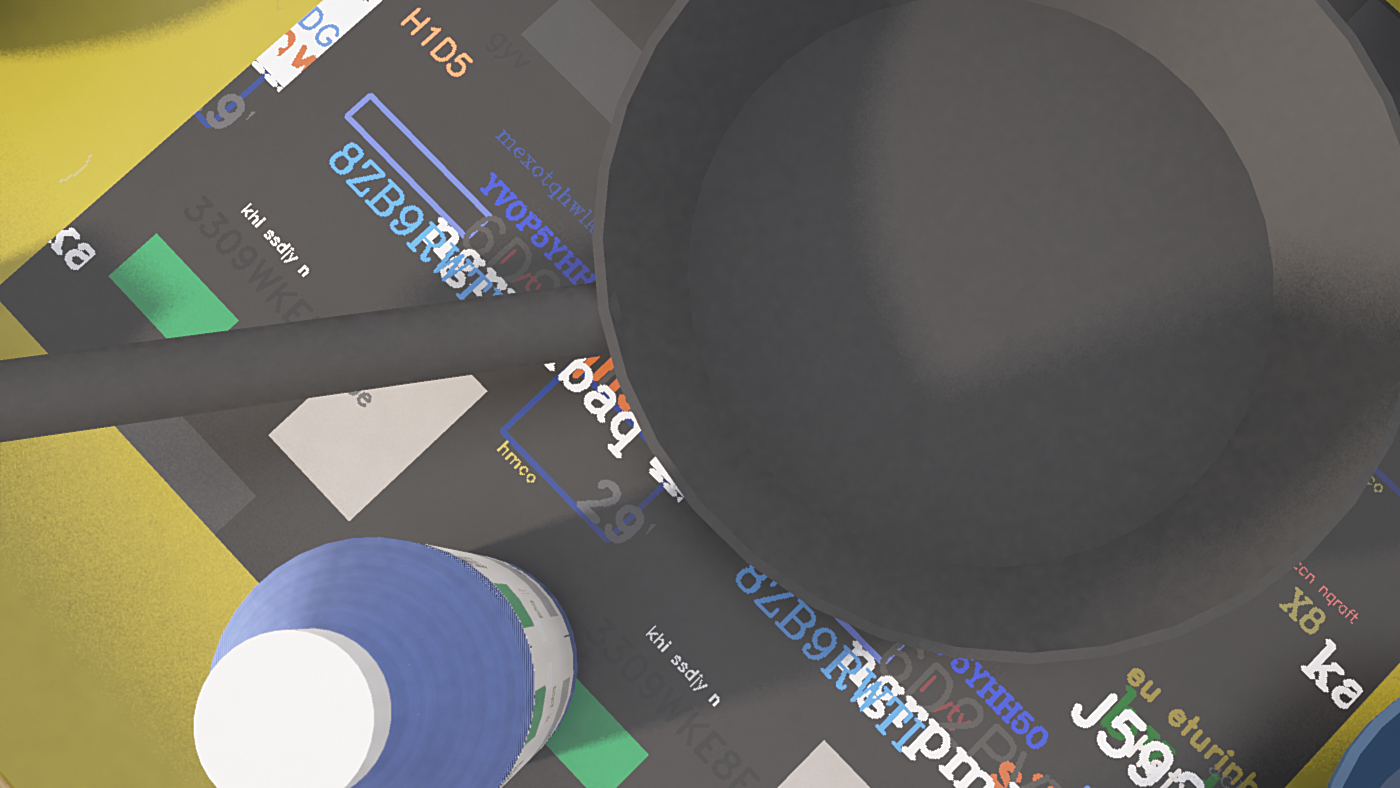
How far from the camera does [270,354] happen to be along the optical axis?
352 millimetres

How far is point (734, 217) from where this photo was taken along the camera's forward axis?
418mm

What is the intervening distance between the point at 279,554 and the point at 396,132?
0.140 meters

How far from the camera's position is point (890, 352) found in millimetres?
411

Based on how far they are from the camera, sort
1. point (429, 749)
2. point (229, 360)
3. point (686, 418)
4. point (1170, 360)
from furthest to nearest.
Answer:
point (1170, 360)
point (686, 418)
point (229, 360)
point (429, 749)

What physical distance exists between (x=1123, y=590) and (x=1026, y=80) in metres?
0.166

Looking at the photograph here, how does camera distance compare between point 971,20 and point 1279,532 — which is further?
point 971,20

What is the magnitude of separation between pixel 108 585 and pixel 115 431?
48 mm

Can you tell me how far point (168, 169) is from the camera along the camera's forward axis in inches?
16.67

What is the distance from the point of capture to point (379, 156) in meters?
0.425

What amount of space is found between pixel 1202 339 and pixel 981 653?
0.433ft

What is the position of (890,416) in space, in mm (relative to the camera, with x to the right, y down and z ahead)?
(59, 7, 408)

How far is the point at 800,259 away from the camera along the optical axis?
0.416m

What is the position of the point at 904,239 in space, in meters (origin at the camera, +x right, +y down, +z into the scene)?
(0.065, -0.049, 0.417)

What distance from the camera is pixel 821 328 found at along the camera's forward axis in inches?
16.24

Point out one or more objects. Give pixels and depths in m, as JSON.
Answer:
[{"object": "pan", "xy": [941, 308], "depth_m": 0.414}]

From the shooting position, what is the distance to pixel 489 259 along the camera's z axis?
41.9 centimetres

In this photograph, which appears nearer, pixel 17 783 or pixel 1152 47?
pixel 17 783
